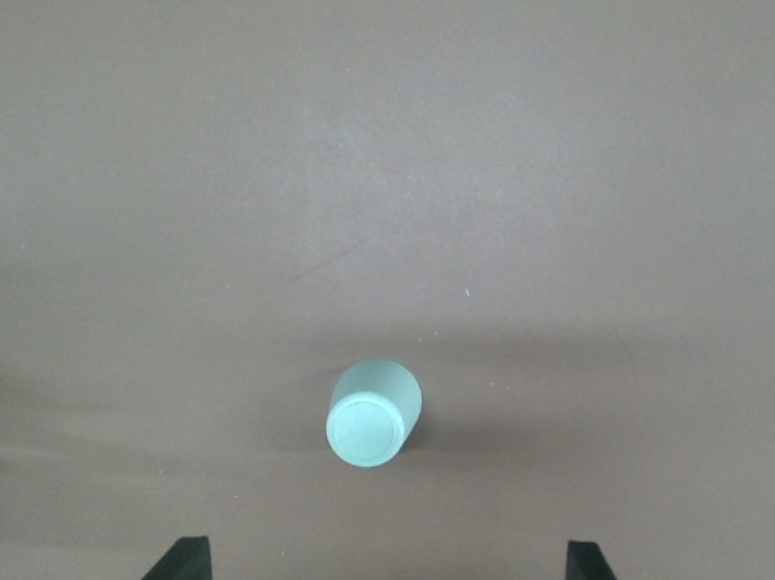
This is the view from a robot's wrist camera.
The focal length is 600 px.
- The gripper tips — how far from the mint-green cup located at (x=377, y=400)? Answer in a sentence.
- Distance from the claw tips to the mint-green cup located at (x=377, y=400) is estimated at 0.266 meters.
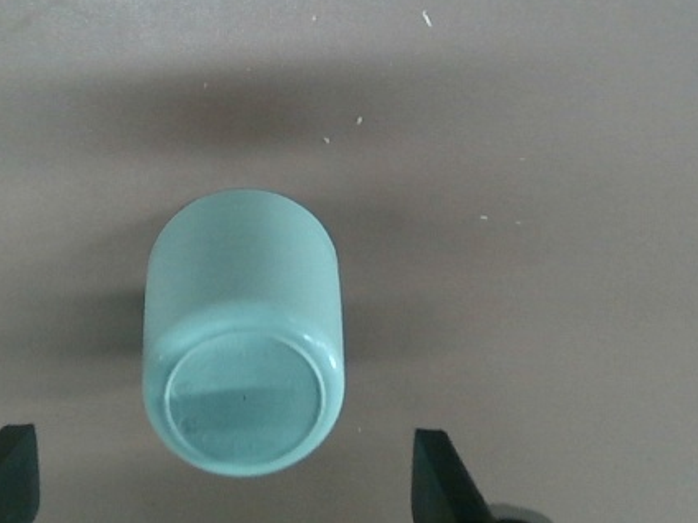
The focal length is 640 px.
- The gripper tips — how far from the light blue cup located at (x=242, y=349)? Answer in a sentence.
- Distance from the claw tips to the light blue cup located at (x=242, y=349) is estimated at 0.024 meters.
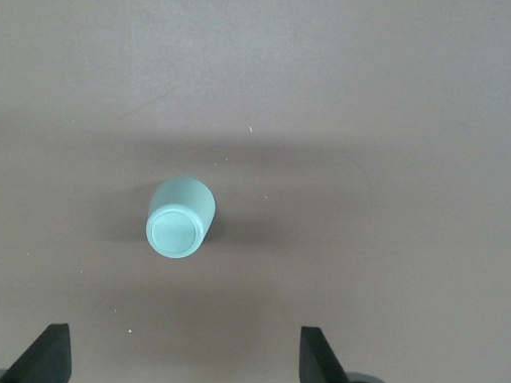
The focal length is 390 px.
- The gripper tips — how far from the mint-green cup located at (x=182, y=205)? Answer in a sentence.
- Distance from the claw tips to the mint-green cup located at (x=182, y=205) is estimated at 0.221 meters.
